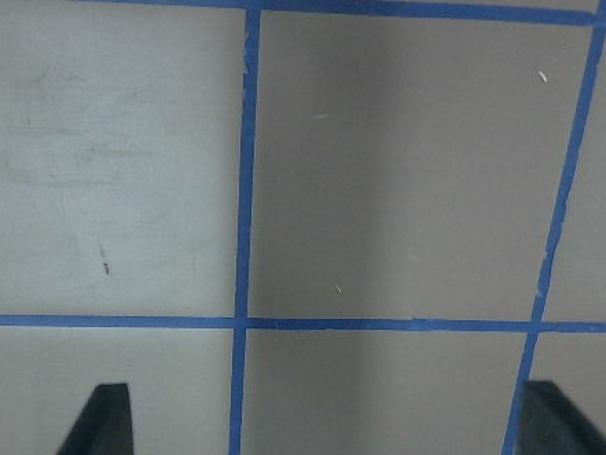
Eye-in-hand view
camera-to-spot at x=491, y=55 distance: 45.3 cm
depth reading for the spot at x=139, y=305: 49.0 cm
depth to the spot at x=41, y=227: 46.1 cm
the spot at x=395, y=98 range from camera: 45.6 cm
the spot at x=87, y=329 distance from the spot at x=41, y=227: 8.8 cm
distance the spot at x=605, y=127 to the spot at x=154, y=140: 32.6 cm
